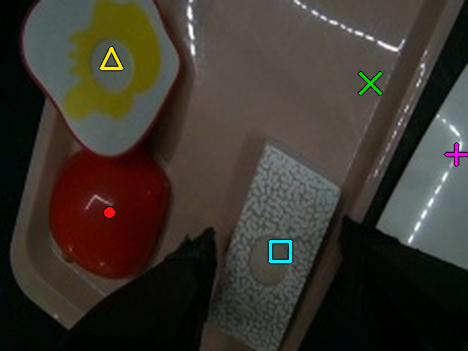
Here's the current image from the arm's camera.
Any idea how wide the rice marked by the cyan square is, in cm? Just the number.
4

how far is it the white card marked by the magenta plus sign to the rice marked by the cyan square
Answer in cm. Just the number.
10

